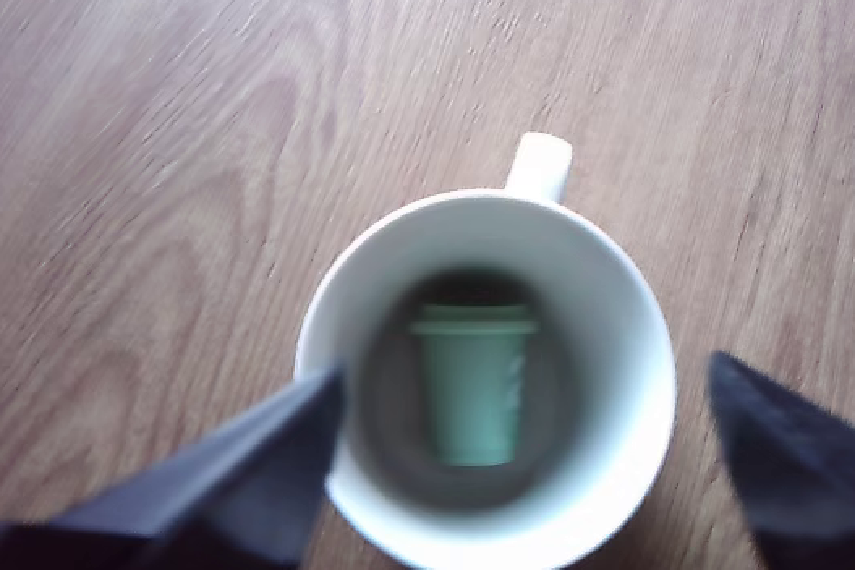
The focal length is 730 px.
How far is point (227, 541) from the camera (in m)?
0.091
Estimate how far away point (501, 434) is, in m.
0.201
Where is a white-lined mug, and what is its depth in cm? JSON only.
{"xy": [494, 525], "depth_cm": 17.9}
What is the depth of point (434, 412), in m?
0.213
